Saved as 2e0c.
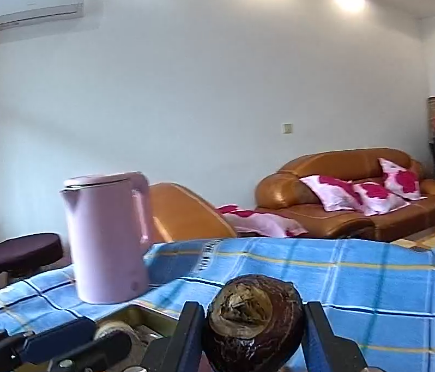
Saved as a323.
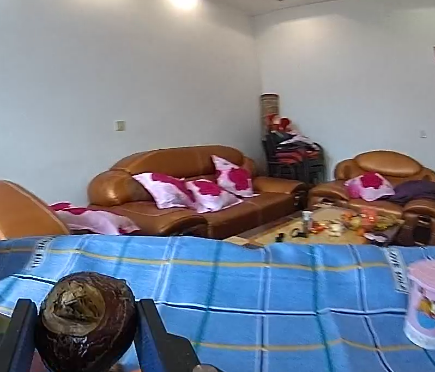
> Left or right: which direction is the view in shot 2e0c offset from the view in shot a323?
left
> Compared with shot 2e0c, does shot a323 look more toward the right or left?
right
